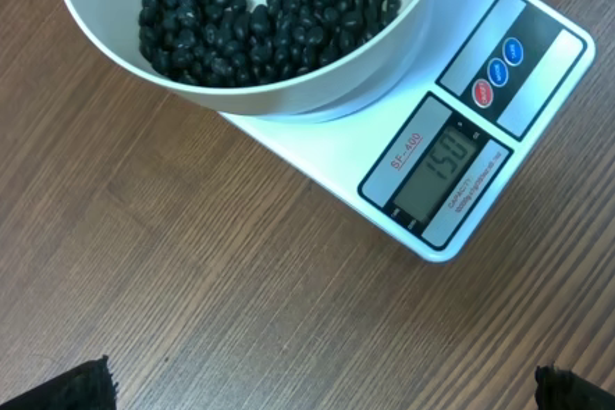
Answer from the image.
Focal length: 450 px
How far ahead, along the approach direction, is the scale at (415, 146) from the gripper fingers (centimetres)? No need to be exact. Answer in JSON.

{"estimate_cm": 16}

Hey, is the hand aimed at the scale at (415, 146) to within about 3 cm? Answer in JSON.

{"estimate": false}

